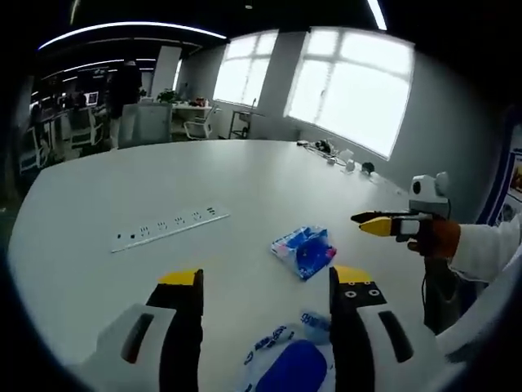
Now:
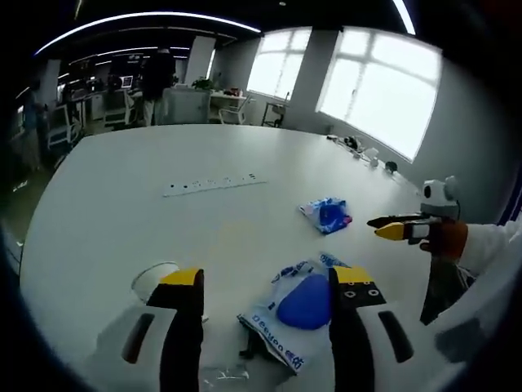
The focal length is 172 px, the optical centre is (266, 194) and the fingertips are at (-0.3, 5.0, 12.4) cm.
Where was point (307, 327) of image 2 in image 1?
out of view
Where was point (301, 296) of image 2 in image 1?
[283, 370]
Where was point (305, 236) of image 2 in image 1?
[281, 285]
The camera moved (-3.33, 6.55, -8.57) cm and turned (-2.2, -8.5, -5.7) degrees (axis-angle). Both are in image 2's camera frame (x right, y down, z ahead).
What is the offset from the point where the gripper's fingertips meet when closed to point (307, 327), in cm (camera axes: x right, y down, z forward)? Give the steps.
Match in image 1: out of view, so can't triangulate
Depth by eye ≈ 16.5 cm
Right of the camera ≈ 5.3 cm
Down from the camera ≈ 16.9 cm
Offset = (right, down, depth) - fingertips = (5.3, 16.9, 16.5) - (-0.3, 5.0, 12.4) = (5.6, 11.9, 4.1) cm
Would the fingertips close on that exact spot? no
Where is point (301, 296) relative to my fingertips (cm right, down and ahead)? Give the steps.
Match in image 1: (283, 370)
Lens distortion: too large to triangulate
Depth by eye ≈ 20.6 cm
Right of the camera ≈ 4.9 cm
Down from the camera ≈ 14.3 cm
Offset = (right, down, depth) - fingertips = (4.9, 14.3, 20.6) - (-0.3, 5.0, 12.4) = (5.2, 9.3, 8.2) cm
Would the fingertips close on that exact spot? no
